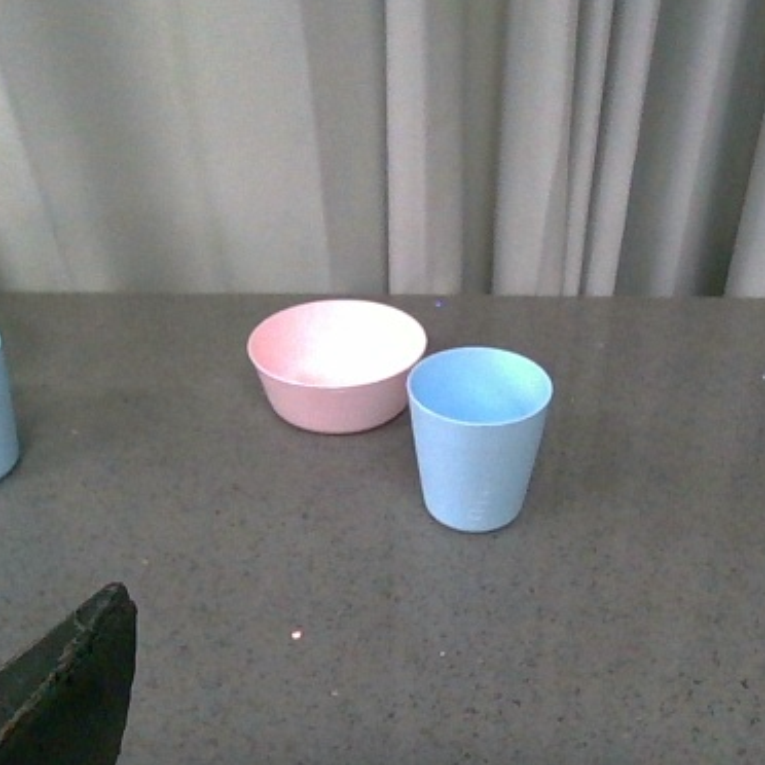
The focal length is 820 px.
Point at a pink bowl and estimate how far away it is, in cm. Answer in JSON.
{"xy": [332, 358], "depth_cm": 61.1}
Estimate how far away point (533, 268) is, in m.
0.700
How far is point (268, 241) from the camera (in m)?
0.715
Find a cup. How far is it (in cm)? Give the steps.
Pixel: (478, 399)
Edges: (480, 348), (480, 531)
Span in the image = 531 - 348 = 183 px
Real span: about 10.4 cm
Depth = focal length * real span / span in the image = 820 * 10.4 / 183 = 46.6 cm
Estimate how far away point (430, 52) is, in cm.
59.7
